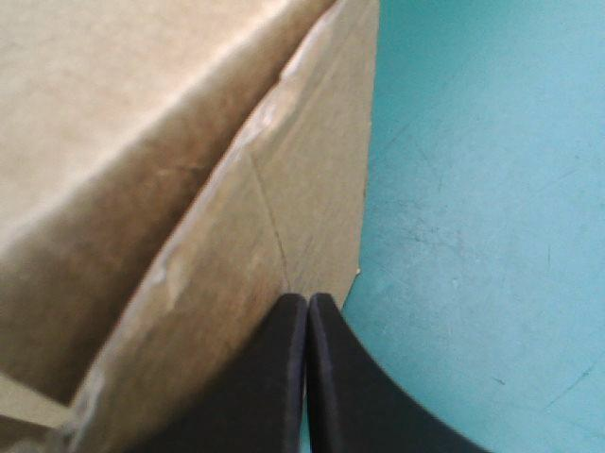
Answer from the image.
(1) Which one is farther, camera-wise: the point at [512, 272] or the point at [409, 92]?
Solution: The point at [409, 92], by depth.
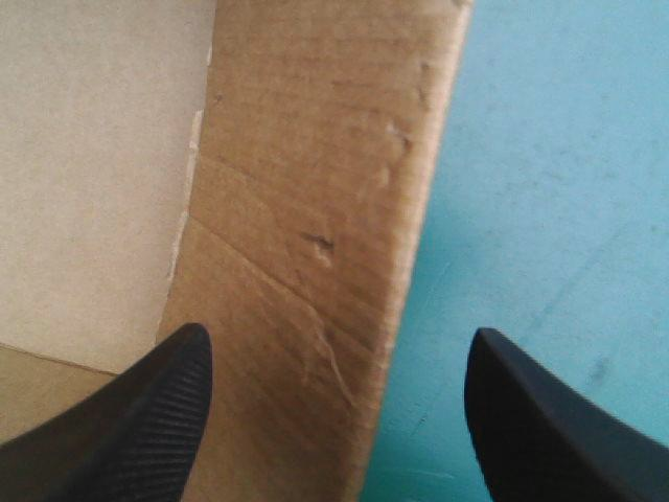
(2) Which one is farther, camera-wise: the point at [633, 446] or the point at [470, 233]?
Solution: The point at [470, 233], by depth.
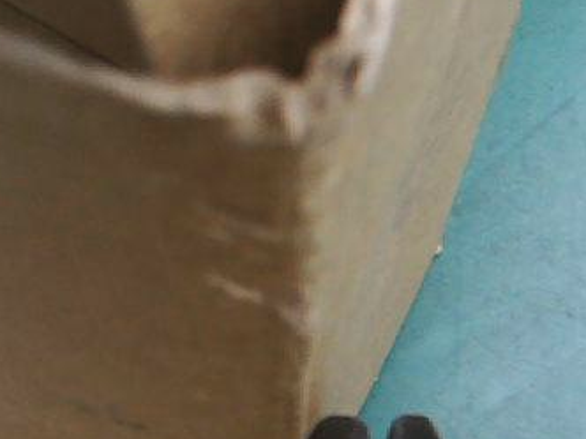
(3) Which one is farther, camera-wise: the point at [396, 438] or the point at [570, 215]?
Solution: The point at [570, 215], by depth.
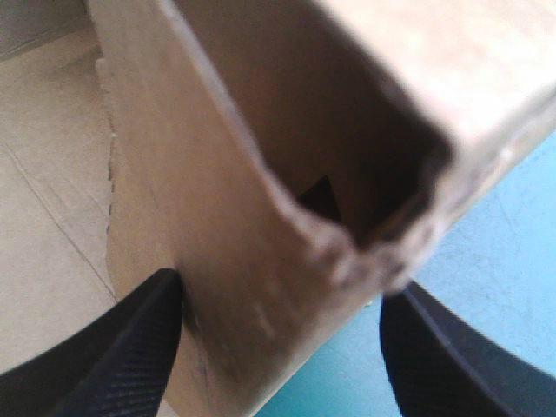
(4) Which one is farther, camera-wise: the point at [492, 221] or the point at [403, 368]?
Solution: The point at [492, 221], by depth.
